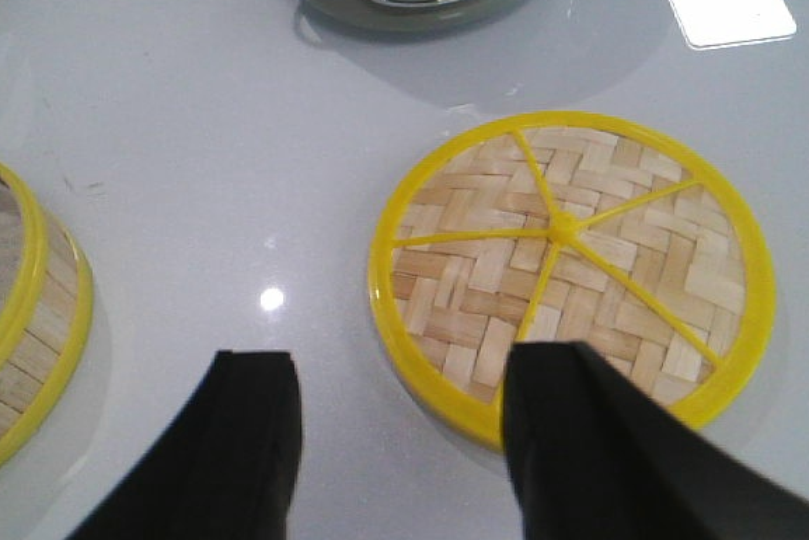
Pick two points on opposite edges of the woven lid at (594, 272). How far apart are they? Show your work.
True span ≈ 21.9 cm
Opposite edges: (370, 294), (771, 255)
Span in the image = √((771 − 370)² + (294 − 255)²) = 403 px
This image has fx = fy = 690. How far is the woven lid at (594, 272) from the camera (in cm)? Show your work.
Distance from the camera = focal length × true span / span in the image = 690 × 21.9 / 403 = 37.5 cm
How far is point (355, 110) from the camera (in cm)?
50.7
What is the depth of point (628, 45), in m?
0.508
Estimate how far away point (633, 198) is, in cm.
39.2
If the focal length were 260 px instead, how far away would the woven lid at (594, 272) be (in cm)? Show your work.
Distance from the camera = focal length × true span / span in the image = 260 × 21.9 / 403 = 14.1 cm
